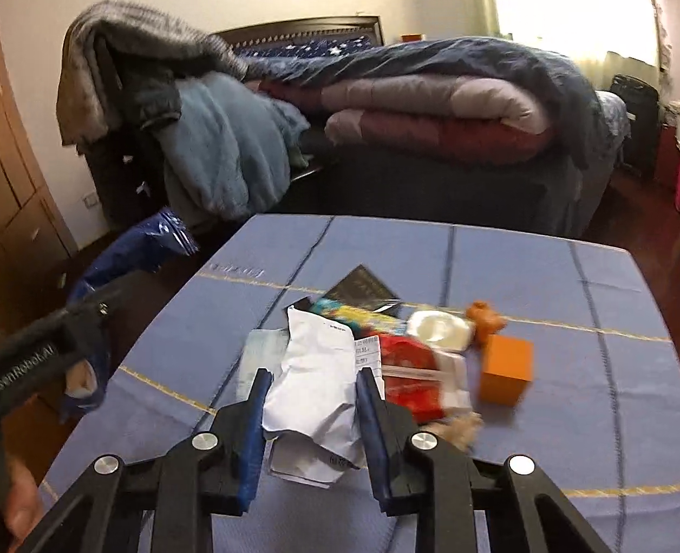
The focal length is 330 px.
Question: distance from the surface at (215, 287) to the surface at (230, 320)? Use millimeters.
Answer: 69 mm

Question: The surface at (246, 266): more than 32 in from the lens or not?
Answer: no

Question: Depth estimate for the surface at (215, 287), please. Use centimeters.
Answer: 37.3 cm

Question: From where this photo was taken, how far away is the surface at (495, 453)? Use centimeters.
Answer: 18.3 cm

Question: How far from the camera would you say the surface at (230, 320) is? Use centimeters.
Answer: 32.4 cm

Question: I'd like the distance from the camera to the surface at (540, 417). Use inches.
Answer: 7.7 in

